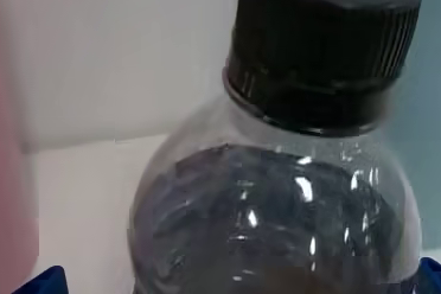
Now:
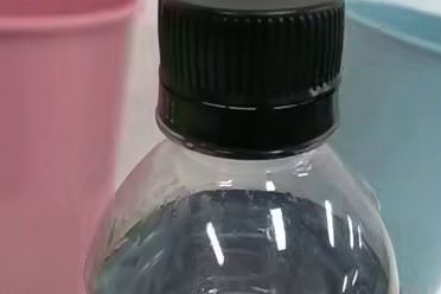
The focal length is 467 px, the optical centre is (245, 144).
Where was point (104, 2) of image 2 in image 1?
out of view
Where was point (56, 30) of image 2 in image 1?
out of view
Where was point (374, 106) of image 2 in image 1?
out of view
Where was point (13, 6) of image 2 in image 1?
out of view
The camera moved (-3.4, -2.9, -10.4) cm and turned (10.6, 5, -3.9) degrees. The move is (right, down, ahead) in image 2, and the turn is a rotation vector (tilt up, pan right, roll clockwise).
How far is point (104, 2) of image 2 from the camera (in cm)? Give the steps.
Match in image 1: out of view, so can't triangulate
Depth ≈ 25.8 cm
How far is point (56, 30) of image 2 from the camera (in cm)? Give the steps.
Match in image 1: out of view, so can't triangulate
Depth ≈ 15.7 cm
